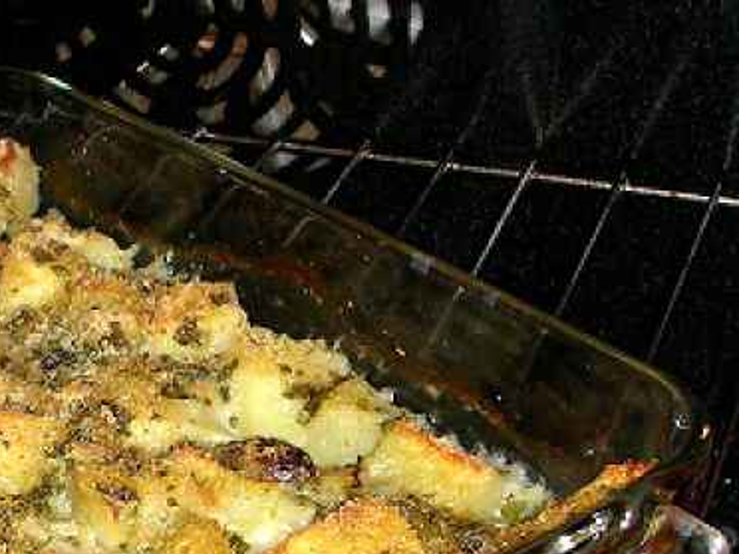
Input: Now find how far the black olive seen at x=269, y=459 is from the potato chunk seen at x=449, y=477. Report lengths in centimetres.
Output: ~4.7 cm
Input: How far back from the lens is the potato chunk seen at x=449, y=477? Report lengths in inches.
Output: I'd say 26.8 in.
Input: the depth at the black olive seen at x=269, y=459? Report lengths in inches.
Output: About 26.8 in.
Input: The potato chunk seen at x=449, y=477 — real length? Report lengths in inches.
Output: Around 1.8 in long.
